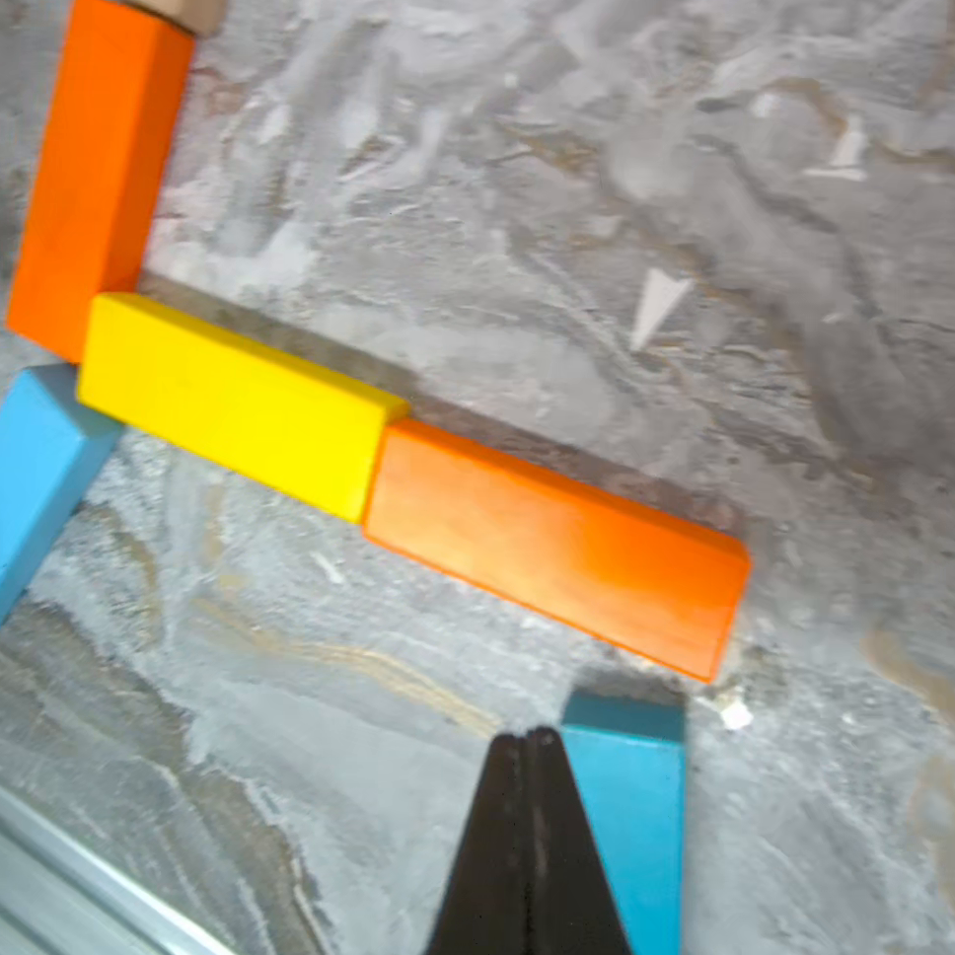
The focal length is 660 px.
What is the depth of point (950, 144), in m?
0.138
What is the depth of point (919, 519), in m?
0.146
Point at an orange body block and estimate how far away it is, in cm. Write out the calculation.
Location: (616, 567)
Edge pixels: (374, 482), (733, 615)
Span in the image = √((733 - 374)² + (615 - 482)²) = 383 px
Real span ≈ 8.8 cm
Distance from the camera = focal length · real span / span in the image = 660 · 8.8 / 383 = 15.2 cm
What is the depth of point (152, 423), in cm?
17.8
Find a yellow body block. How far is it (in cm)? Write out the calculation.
Location: (281, 419)
Edge pixels: (207, 457), (256, 342)
Span in the image = √((256 - 207)² + (457 - 342)²) = 125 px
Real span ≈ 3.2 cm
Distance from the camera = focal length · real span / span in the image = 660 · 3.2 / 125 = 16.9 cm
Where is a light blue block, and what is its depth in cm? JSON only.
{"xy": [44, 448], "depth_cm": 19.0}
